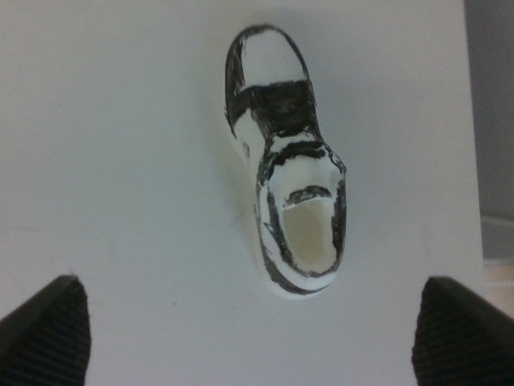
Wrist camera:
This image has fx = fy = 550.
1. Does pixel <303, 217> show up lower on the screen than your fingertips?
No.
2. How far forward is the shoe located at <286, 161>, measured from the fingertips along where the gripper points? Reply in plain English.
Ignoring sideways offset, the shoe located at <286, 161> is ahead of the fingertips along the gripper's pointing direction by 0.163 metres.
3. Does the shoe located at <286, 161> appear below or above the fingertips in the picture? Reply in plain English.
In the picture, the shoe located at <286, 161> is above the fingertips.
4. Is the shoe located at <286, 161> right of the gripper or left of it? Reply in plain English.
Horizontally, the shoe located at <286, 161> is offset from the gripper to the right.
